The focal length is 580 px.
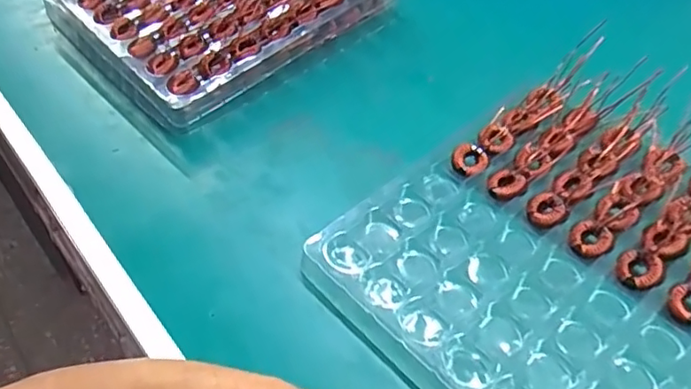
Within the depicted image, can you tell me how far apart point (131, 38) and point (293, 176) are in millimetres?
205

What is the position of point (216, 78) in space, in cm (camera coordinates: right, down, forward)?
(-11.1, -9.9, 47.9)

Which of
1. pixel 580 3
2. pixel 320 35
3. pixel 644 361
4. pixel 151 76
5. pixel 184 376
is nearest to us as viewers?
pixel 184 376

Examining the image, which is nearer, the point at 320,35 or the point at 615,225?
the point at 615,225

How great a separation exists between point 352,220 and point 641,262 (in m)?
0.19

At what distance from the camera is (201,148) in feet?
1.63

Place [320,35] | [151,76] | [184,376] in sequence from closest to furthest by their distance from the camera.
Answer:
[184,376], [151,76], [320,35]

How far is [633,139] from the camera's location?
0.47m

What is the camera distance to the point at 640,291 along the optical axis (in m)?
0.41

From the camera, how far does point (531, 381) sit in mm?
367

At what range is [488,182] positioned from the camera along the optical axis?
461 mm

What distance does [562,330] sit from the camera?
0.39 m

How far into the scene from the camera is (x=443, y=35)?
59.1 cm

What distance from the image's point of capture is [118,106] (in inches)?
20.00

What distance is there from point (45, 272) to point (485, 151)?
101.1 centimetres

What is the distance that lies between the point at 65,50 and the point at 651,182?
0.53m

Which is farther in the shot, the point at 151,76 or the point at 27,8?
the point at 27,8

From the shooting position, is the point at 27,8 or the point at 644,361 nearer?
the point at 644,361

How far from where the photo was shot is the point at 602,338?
15.37 inches

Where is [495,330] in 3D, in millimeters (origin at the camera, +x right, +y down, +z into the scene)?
(93, 85, 391)

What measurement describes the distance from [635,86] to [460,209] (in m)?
0.18

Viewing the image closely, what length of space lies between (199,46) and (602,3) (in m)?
0.43

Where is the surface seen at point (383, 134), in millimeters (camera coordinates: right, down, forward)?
(31, -54, 516)
